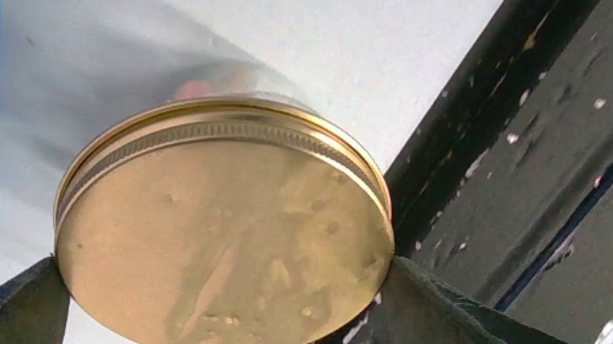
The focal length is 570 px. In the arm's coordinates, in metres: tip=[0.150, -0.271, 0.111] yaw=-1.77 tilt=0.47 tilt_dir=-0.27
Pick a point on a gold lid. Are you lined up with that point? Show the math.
Gold lid: pixel (223, 225)
Spot straight below the gripper: (227, 264)
Offset right in the picture ≈ -0.001 m
Offset up in the picture ≈ 0.019 m
Picture right, in the arm's axes = (cos(yaw), sin(yaw)) = (cos(-1.77), sin(-1.77)) = (-0.198, -0.980)
Picture up, in the arm's axes = (-sin(yaw), cos(yaw)) = (0.980, -0.198)
Move = offset right × picture right + offset up × picture up = -0.001 × (-0.198, -0.980) + 0.019 × (0.980, -0.198) = (0.019, -0.003) m
New position = tip + move = (0.150, -0.271) + (0.019, -0.003) = (0.169, -0.274) m
Length of the move = √(0.019² + (-0.003)²) = 0.019 m
Lined up (within 0.02 m)? 0.019 < 0.02, so yes
